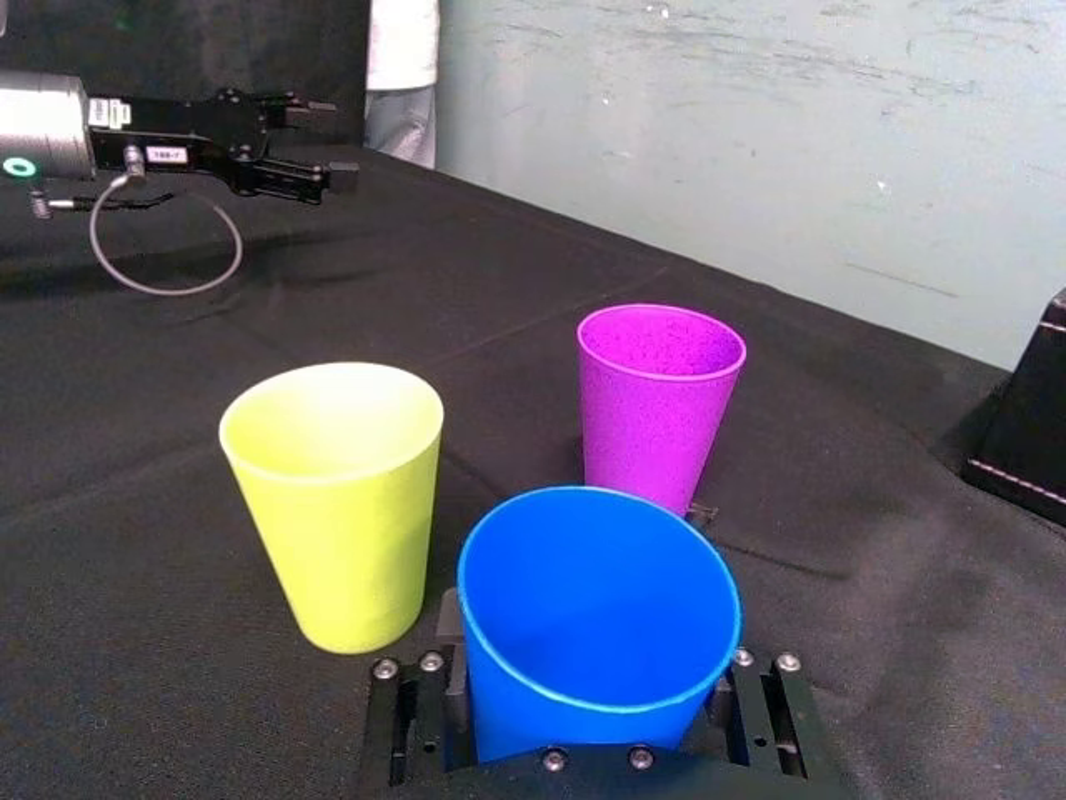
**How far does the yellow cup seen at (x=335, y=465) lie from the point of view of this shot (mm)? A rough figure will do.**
226 mm

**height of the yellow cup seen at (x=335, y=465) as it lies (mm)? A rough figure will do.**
83 mm

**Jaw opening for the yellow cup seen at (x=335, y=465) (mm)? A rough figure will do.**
54 mm

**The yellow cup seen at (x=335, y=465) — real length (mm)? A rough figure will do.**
92 mm

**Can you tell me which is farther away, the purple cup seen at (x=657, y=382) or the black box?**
the black box

